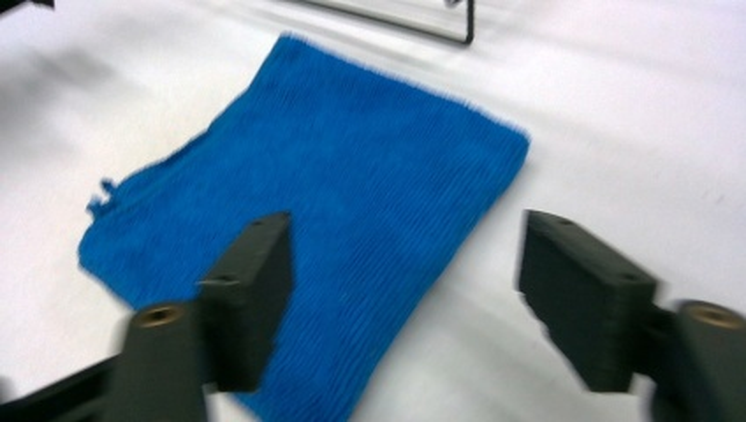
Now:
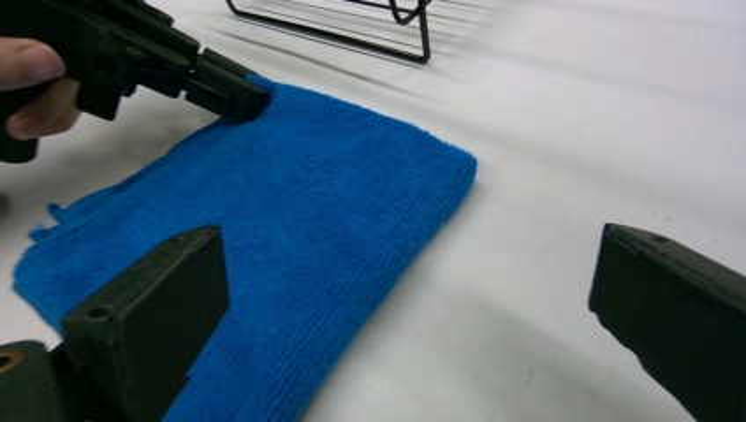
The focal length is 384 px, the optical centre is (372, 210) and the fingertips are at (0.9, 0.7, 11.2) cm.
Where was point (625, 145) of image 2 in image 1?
[674, 128]
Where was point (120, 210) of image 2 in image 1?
[170, 186]
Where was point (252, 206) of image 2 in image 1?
[305, 181]
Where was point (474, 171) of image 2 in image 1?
[528, 147]
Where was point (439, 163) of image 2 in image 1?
[495, 139]
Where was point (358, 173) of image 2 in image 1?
[412, 148]
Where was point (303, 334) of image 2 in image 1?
[376, 299]
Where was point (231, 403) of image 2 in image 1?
[308, 366]
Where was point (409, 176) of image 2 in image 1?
[465, 151]
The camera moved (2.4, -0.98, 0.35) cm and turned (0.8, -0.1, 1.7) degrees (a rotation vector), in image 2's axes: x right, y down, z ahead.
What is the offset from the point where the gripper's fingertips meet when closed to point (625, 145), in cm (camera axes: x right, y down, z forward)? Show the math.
In image 1: (674, 128)
Lens distortion: small
Without the rotation = (674, 128) rotated by (-0.8, 0.1, -1.7) degrees = (672, 125)
Shift in x = 672 - 625 = 47 px
Pixels from centre = 672 - 372 = 300 px
Depth = (focal length * move right - pixels from centre * move ahead) / shift = (384 * 2.4 - 300 * 0.35) / 47 = (921.6 - 105) / 47 = 816.6 / 47 = 17.4 cm
Right of the camera = (x - centre x) * depth / focal length = (625 - 372) * 17.4 / 384 = 11.5 cm
Down from the camera = (y - centre y) * depth / focal length = (145 - 210) * 17.4 / 384 = -2.9 cm
From the fingertips = (right, down, depth) - fingertips = (11.5, -2.9, 17.4) - (0.9, 0.7, 11.2) = (10.6, -3.6, 6.2) cm
Between the fingers? no
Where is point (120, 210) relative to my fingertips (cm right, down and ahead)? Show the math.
In image 1: (170, 186)
Lens distortion: small
Without the rotation = (170, 186) rotated by (-0.8, 0.1, -1.7) degrees = (170, 197)
Shift in x = 170 - 120 = 50 px
Pixels from centre = 170 - 372 = -202 px
Depth = (focal length * move right - pixels from centre * move ahead) / shift = (384 * 2.4 - (-202) * 0.35) / 50 = (921.6 - (-70.7)) / 50 = 992.3 / 50 = 19.8 cm
Right of the camera = (x - centre x) * depth / focal length = (120 - 372) * 19.8 / 384 = -13.0 cm
Down from the camera = (y - centre y) * depth / focal length = (210 - 210) * 19.8 / 384 = 0.0 cm
From the fingertips = (right, down, depth) - fingertips = (-13.0, 0.0, 19.8) - (0.9, 0.7, 11.2) = (-13.9, -0.7, 8.6) cm
Between the fingers? no
